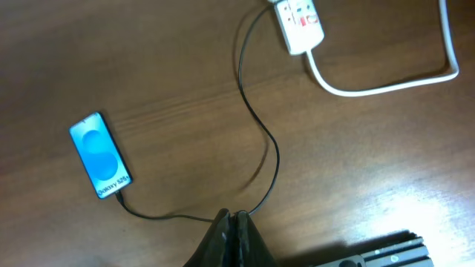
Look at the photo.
**Question:** If you slide a sheet of paper down over the printed photo from its top edge, which of the phone or the white adapter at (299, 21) gets hidden first? Format: JSON
**Answer:** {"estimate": "the white adapter"}

**Question:** If the white adapter got shoved away from the phone, would it move to the right from the camera's view? Format: JSON
**Answer:** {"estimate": "yes"}

**Question:** Hit the phone sideways toward the nearest side edge of the frame. Which way is that, left or right? Format: JSON
**Answer:** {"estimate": "left"}

**Question:** Sweeping your gaze up the frame from its lower edge, which would you notice first, the phone or the white adapter? Format: JSON
**Answer:** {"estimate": "the phone"}

